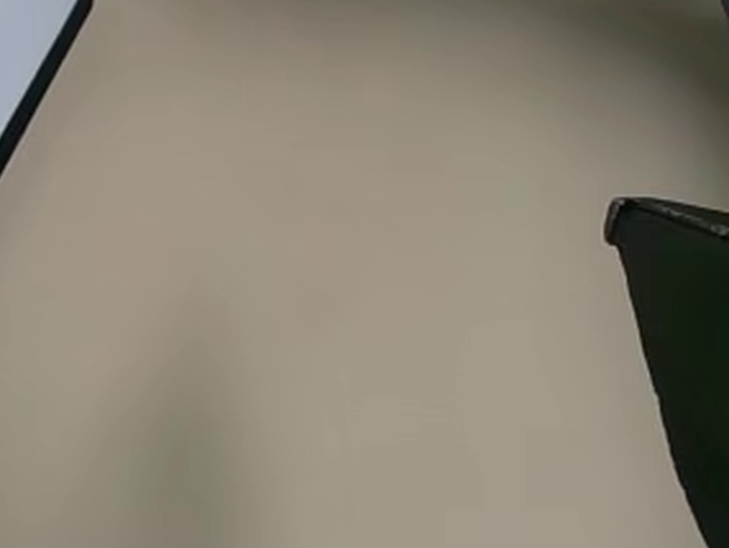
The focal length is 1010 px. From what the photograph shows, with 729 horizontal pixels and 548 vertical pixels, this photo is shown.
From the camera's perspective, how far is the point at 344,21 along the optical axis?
312mm

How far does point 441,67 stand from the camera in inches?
11.99

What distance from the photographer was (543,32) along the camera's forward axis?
1.072 ft

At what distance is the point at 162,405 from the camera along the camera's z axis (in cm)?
20.8

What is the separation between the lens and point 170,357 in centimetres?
21.6

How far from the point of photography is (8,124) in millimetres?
211

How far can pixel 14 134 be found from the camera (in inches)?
8.32
